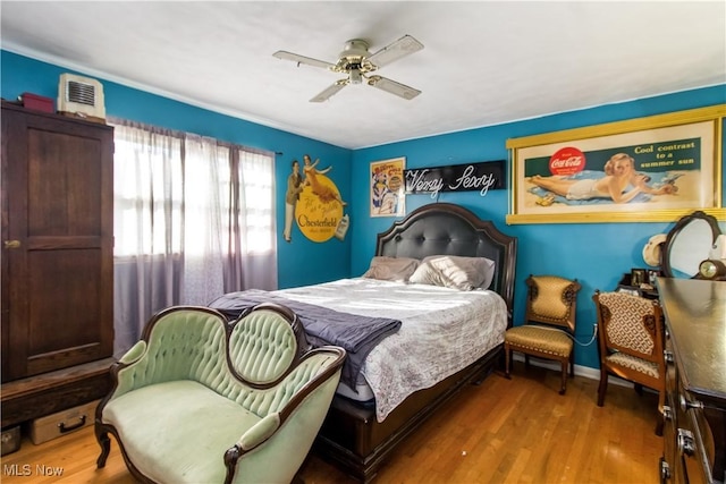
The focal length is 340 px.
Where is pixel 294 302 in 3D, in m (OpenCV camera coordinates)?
(-0.53, 0.46, 2.65)

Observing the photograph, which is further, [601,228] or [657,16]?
[601,228]

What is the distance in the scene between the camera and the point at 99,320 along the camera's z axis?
2.44m

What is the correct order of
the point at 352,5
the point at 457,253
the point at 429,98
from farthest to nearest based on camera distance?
the point at 457,253
the point at 429,98
the point at 352,5

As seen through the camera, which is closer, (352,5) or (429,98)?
(352,5)

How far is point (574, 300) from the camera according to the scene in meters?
3.23

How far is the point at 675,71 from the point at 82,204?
4.32 m

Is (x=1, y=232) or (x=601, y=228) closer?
(x=1, y=232)

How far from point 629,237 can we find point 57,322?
4488 mm

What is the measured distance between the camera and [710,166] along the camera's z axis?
2.73m

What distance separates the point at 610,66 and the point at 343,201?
333 cm

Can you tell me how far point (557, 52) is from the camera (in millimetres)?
2264

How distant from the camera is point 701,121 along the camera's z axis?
2760mm

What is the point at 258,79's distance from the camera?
9.01 ft

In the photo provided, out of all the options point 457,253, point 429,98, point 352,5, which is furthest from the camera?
point 457,253

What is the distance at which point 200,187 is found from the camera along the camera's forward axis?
3.28 m

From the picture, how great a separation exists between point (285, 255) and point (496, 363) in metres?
2.62

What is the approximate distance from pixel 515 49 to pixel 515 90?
28.6 inches

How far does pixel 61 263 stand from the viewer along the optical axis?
7.47 feet

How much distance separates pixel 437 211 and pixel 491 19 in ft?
7.77

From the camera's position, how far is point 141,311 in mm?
2900

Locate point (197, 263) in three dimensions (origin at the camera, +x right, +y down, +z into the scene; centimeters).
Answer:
(-156, 20, 327)

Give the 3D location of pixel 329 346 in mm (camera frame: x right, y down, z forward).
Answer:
(-178, 555, 1833)
